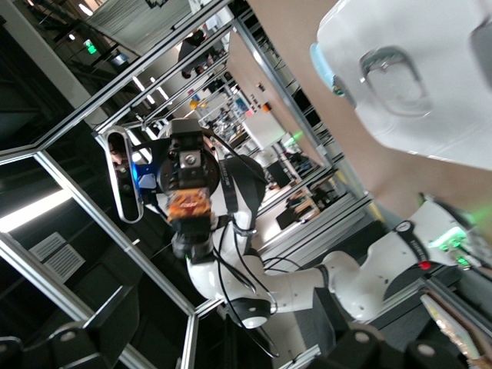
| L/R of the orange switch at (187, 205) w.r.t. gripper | Left |
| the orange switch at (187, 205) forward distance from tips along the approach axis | 174 mm |
